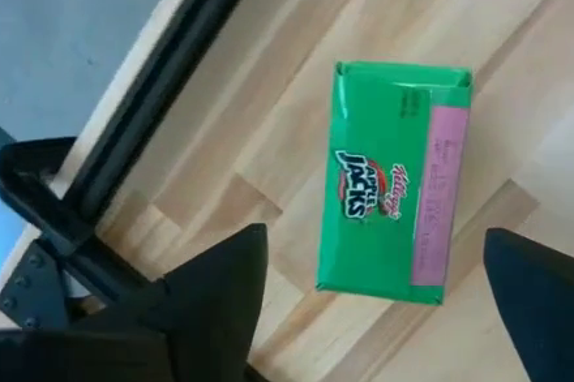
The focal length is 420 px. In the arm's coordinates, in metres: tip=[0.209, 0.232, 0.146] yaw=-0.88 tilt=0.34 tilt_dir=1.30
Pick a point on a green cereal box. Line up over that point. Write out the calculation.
Green cereal box: at (392, 180)
Going straight down, the gripper lands at: (384, 230)
Offset right in the image ≈ 0.002 m
Offset up in the image ≈ 0.015 m
Image right, in the arm's axes = (cos(yaw), sin(yaw)) = (cos(-0.88), sin(-0.88)) = (0.637, -0.771)
Image up, in the arm's axes = (-sin(yaw), cos(yaw)) = (0.771, 0.637)
Move = offset right × image right + offset up × image up = 0.002 × (0.637, -0.771) + 0.015 × (0.771, 0.637) = (0.013, 0.008) m
New position = tip + move = (0.209, 0.232) + (0.013, 0.008) = (0.222, 0.240) m
Distance to move = √(0.013² + 0.008²) = 0.015 m
Lined up already (within 0.02 m)? 0.015 < 0.02, so yes
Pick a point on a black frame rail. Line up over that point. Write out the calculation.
Black frame rail: at (166, 102)
Going straight down, the gripper lands at: (384, 230)
Offset right in the image ≈ -0.145 m
Offset up in the image ≈ 0.051 m
Image right, in the arm's axes = (cos(yaw), sin(yaw)) = (cos(-0.88), sin(-0.88)) = (0.637, -0.771)
Image up, in the arm's axes = (-sin(yaw), cos(yaw)) = (0.771, 0.637)
Move = offset right × image right + offset up × image up = -0.145 × (0.637, -0.771) + 0.051 × (0.771, 0.637) = (-0.053, 0.144) m
New position = tip + move = (0.209, 0.232) + (-0.053, 0.144) = (0.156, 0.376) m
Distance to move = √((-0.053)² + 0.144²) = 0.153 m
Lined up already (within 0.02 m)? 0.153 ≥ 0.02, so no
